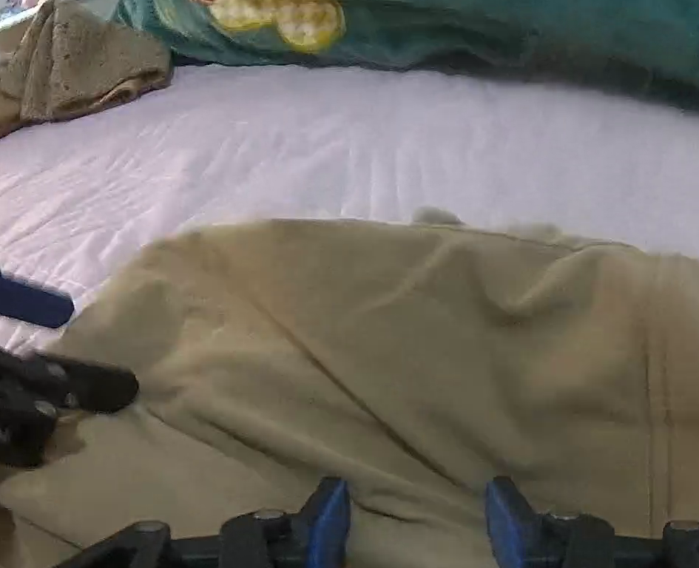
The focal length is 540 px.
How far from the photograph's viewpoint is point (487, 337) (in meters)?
0.133

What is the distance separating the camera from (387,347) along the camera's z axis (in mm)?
142

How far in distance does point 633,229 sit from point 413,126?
0.224m

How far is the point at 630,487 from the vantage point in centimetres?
11.0

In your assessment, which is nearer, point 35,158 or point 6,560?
point 6,560

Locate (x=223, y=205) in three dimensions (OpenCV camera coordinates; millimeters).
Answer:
(-88, -56, 375)

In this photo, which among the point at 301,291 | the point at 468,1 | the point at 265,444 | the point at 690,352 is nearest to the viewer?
the point at 690,352

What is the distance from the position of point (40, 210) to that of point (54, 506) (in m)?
0.372

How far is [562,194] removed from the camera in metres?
0.360

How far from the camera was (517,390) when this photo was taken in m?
0.126

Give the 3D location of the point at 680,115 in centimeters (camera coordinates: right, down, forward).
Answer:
(35.6, -20.1, 50.9)

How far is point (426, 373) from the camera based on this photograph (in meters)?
0.136

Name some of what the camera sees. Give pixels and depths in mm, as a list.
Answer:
- bed [573,155]: 417 mm

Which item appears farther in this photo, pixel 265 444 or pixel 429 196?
pixel 429 196

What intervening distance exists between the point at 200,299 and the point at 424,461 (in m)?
0.091

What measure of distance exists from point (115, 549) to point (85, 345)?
10.9cm

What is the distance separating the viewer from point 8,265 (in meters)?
0.350

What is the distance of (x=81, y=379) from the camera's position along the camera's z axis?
6.03 inches
